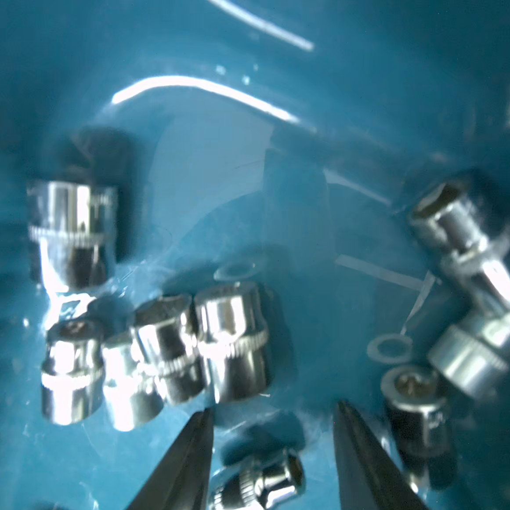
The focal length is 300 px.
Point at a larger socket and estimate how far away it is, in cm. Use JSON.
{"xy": [70, 233], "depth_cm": 7.1}
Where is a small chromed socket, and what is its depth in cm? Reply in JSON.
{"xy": [259, 484], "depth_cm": 8.9}
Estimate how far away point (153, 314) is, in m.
0.081
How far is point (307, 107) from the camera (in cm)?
7.4
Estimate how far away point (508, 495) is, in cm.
8.1
